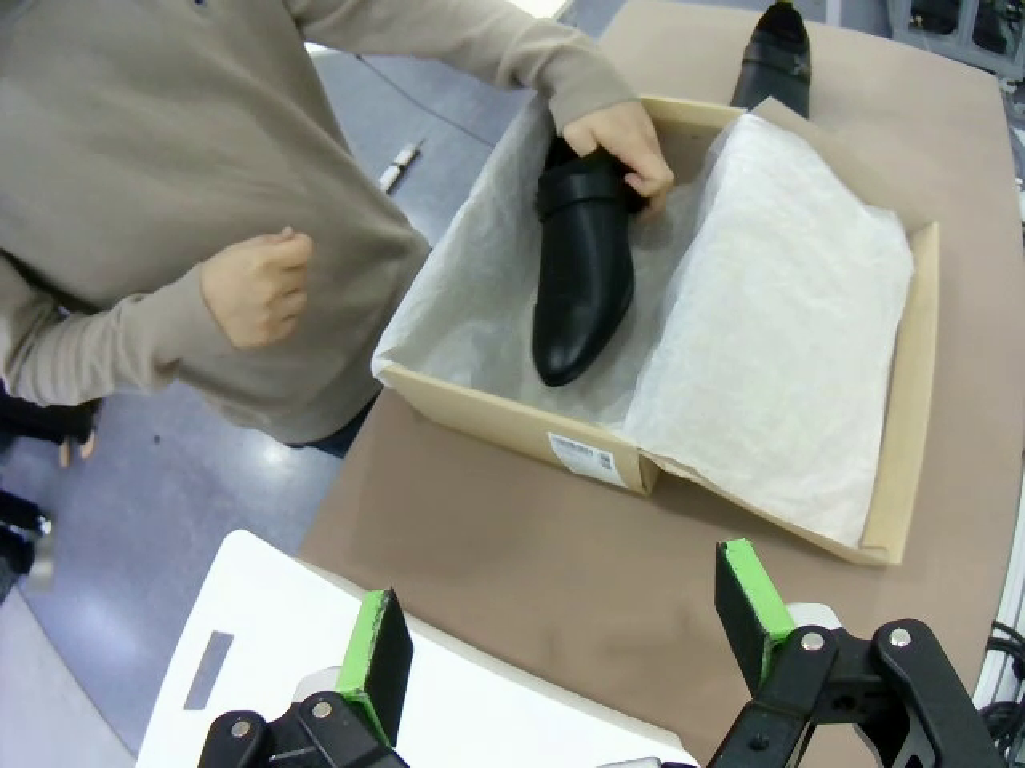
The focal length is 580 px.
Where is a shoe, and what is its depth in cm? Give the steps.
Pixel: (585, 199)
Endpoints: (541, 260), (633, 272)
Size in pixels = √((633 − 541)² + (272 − 260)²) = 93 px
Actual size ≈ 7.9 cm
Depth = focal length × actual size ÷ size in pixels = 580 × 7.9 ÷ 93 = 49.3 cm
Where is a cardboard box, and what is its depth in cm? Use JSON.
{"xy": [553, 439], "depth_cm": 41.2}
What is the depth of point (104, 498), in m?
1.910
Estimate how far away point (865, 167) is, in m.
0.448
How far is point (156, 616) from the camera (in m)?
1.623
